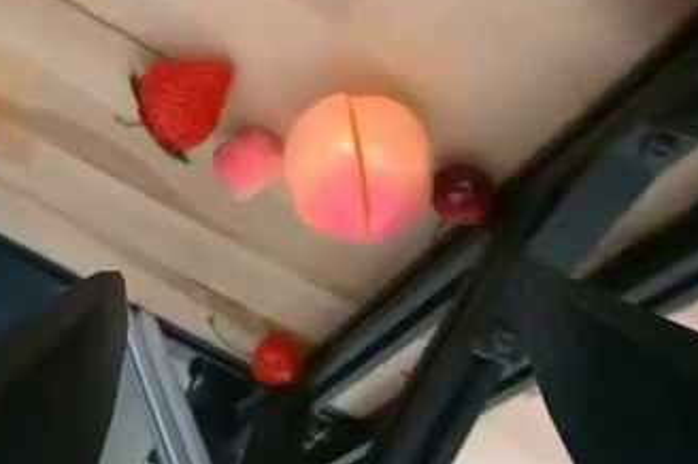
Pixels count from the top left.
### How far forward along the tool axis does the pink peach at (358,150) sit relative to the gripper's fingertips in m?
0.129 m

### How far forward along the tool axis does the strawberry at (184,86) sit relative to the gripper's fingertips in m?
0.147 m

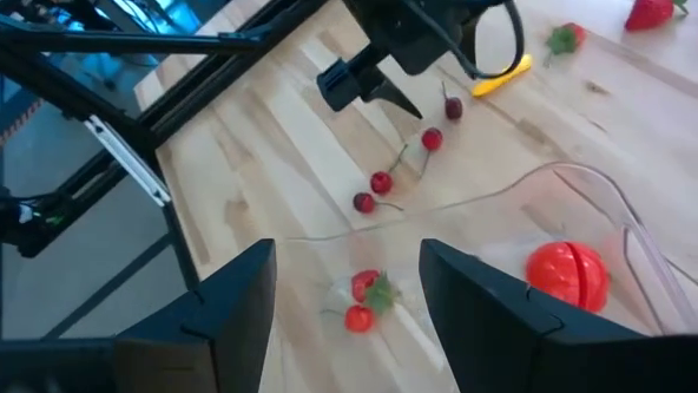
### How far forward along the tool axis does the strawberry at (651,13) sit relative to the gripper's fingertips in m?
0.279 m

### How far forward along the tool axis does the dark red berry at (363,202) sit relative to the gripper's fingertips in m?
0.264 m

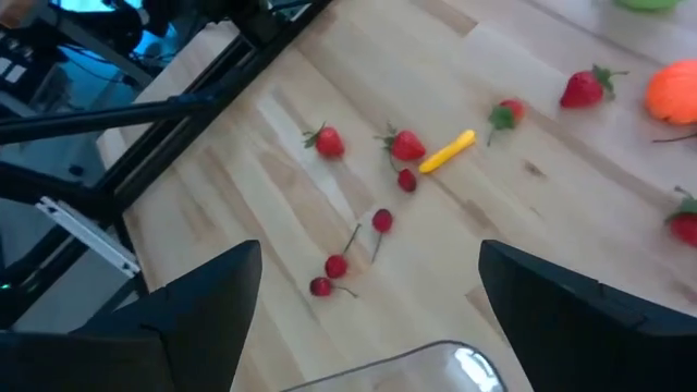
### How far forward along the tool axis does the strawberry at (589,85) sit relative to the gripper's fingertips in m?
0.230 m

